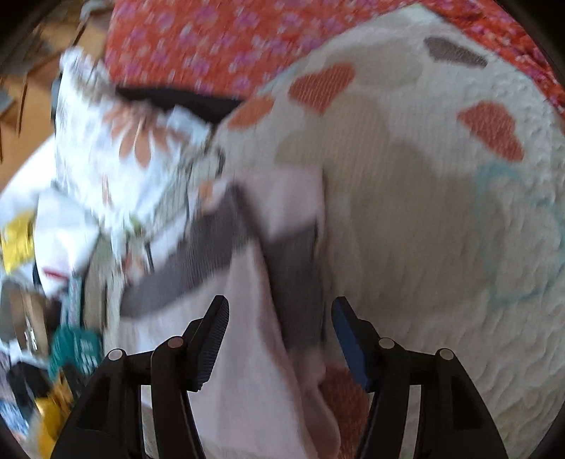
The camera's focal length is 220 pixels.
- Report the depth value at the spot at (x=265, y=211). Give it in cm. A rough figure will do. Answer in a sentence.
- Along the camera's viewing axis, the spot at (x=265, y=211) is 18 centimetres out.
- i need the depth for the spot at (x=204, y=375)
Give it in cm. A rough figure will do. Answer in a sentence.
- From where the picture was taken, the spot at (x=204, y=375) is about 7 centimetres away.
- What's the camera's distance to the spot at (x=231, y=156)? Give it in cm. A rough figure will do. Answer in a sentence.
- From where the picture was taken, the spot at (x=231, y=156) is about 25 centimetres away.
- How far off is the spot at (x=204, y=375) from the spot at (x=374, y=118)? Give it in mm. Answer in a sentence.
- The vector from the spot at (x=374, y=118) to the spot at (x=204, y=375) has a length of 205 millimetres.
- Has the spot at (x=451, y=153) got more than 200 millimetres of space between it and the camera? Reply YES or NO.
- NO
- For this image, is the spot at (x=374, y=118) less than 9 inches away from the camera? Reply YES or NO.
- YES
